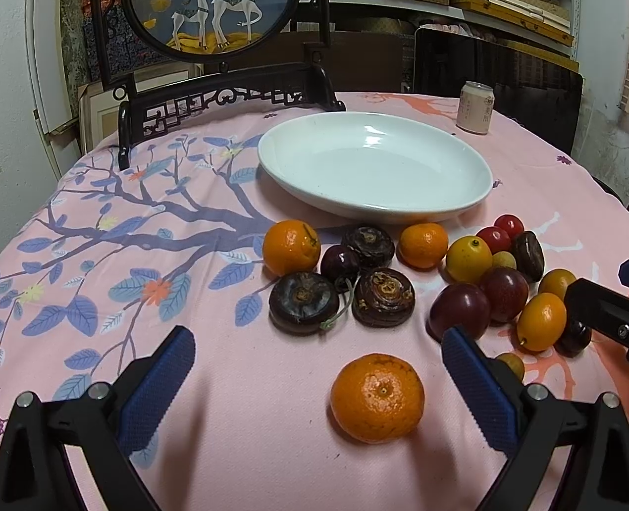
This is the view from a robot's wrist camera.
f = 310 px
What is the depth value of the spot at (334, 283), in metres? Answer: 0.200 metres
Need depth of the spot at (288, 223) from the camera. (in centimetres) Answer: 20.6 centimetres
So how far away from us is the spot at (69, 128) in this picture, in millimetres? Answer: 1013 millimetres
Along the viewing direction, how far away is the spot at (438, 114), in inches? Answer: 21.1 inches
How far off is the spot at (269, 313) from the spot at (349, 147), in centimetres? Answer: 26.2 centimetres
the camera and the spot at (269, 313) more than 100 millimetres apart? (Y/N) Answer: Y
